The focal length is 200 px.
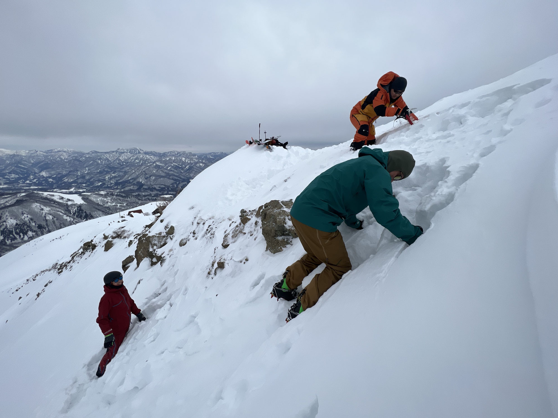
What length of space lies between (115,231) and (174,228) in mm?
7642

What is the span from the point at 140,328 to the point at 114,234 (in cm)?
1150

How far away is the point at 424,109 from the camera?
718 cm

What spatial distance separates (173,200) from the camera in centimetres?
1373

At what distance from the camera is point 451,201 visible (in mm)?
2387

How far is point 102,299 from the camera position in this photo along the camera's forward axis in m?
4.61

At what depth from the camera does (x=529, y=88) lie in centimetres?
357

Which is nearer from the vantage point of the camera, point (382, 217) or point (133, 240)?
point (382, 217)

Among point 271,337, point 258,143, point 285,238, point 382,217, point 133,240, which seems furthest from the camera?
point 258,143

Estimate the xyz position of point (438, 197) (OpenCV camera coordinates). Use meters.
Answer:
(1.93, -0.14, 2.49)

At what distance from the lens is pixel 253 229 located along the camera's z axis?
6.04m

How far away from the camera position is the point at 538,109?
2932 millimetres

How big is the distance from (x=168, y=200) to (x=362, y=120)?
21.9 m

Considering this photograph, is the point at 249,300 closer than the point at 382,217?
No

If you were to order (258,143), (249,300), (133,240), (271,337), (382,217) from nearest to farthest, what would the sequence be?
(382,217) → (271,337) → (249,300) → (133,240) → (258,143)

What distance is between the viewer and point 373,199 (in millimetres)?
2223

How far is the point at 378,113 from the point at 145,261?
398 inches

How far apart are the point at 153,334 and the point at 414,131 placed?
7852 mm

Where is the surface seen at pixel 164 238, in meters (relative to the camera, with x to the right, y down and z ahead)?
(-5.16, 1.34, 9.23)

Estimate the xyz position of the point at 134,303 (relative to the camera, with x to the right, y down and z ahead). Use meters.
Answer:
(-3.75, 2.45, 5.31)

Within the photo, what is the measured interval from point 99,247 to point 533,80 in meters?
19.5

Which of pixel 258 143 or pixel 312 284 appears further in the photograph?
pixel 258 143

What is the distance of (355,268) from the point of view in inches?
108
